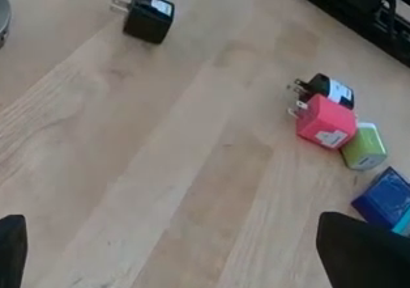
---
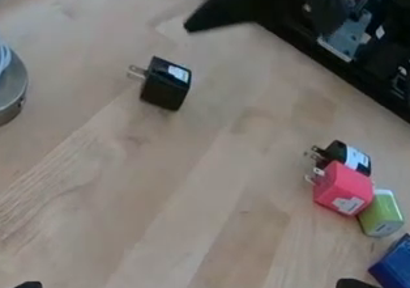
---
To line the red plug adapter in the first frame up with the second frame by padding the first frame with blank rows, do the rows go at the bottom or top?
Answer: top
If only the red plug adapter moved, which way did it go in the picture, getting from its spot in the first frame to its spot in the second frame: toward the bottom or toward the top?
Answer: toward the bottom
